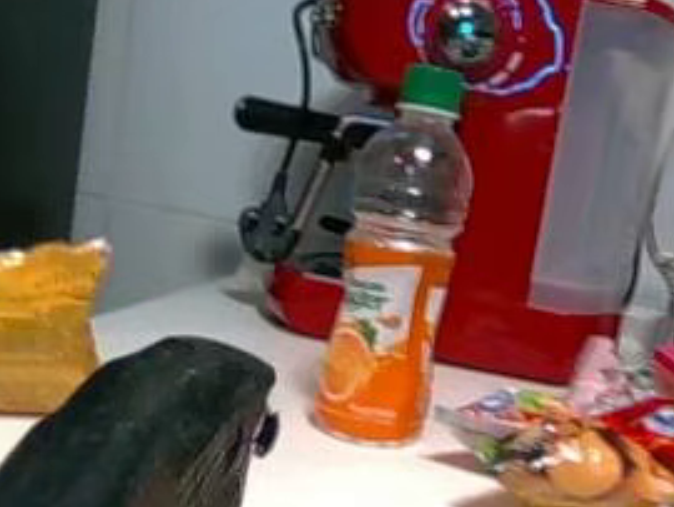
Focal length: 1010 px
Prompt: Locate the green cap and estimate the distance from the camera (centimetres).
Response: [433, 88], 50.1 cm

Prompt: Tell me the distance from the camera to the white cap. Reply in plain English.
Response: I don't see a white cap.

